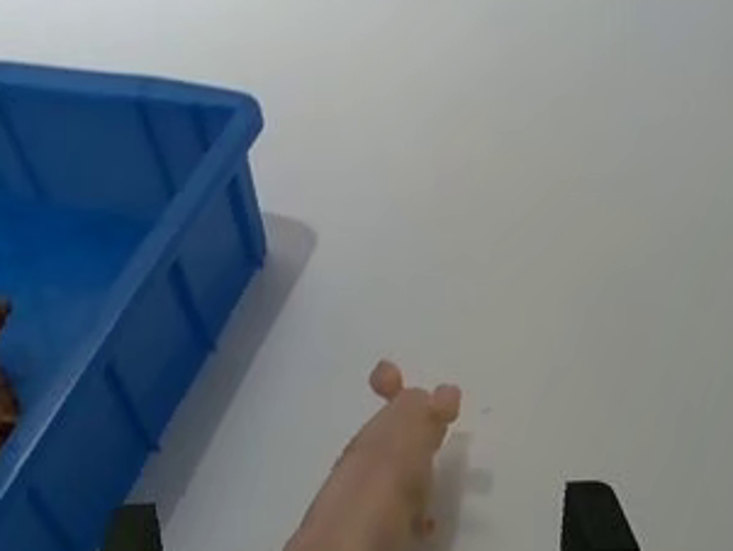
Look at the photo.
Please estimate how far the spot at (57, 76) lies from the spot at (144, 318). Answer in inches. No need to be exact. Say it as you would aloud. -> Five inches.
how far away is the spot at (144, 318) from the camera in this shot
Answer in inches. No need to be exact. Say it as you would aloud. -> Thirteen inches.
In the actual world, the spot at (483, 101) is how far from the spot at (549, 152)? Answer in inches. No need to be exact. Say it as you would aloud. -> Two inches.
